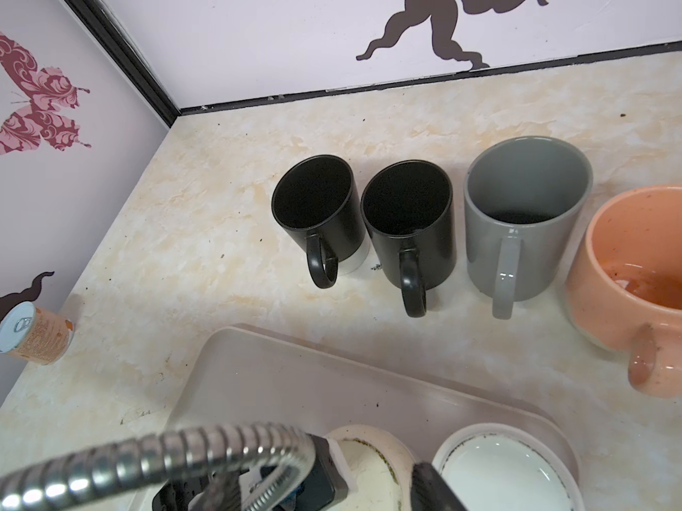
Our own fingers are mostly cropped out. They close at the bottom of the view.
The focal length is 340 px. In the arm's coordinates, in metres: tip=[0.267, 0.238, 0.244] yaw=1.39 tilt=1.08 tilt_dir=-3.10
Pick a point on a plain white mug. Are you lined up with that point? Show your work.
Plain white mug: at (510, 507)
Going straight down, the gripper lands at: (319, 484)
Offset right in the picture ≈ 0.056 m
Offset up in the picture ≈ -0.004 m
Picture right, in the arm's axes = (cos(yaw), sin(yaw)) = (cos(1.39), sin(1.39)) = (0.180, 0.984)
Picture up, in the arm's axes = (-sin(yaw), cos(yaw)) = (-0.984, 0.180)
Move = offset right × picture right + offset up × picture up = 0.056 × (0.180, 0.984) + (-0.004) × (-0.984, 0.180) = (0.014, 0.054) m
Goal = tip + move = (0.267, 0.238) + (0.014, 0.054) = (0.281, 0.292) m
Distance to move = √(0.014² + 0.054²) = 0.056 m
Lined up (within 0.02 m)? 0.056 ≥ 0.02, so no
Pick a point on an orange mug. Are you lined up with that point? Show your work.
Orange mug: at (673, 274)
Going straight down, the gripper lands at: (319, 484)
Offset right in the picture ≈ 0.216 m
Offset up in the picture ≈ 0.141 m
Picture right, in the arm's axes = (cos(yaw), sin(yaw)) = (cos(1.39), sin(1.39)) = (0.180, 0.984)
Picture up, in the arm's axes = (-sin(yaw), cos(yaw)) = (-0.984, 0.180)
Move = offset right × picture right + offset up × picture up = 0.216 × (0.180, 0.984) + 0.141 × (-0.984, 0.180) = (-0.100, 0.238) m
Goal = tip + move = (0.267, 0.238) + (-0.100, 0.238) = (0.167, 0.476) m
Distance to move = √((-0.100)² + 0.238²) = 0.258 m
Lined up (within 0.02 m)? 0.258 ≥ 0.02, so no
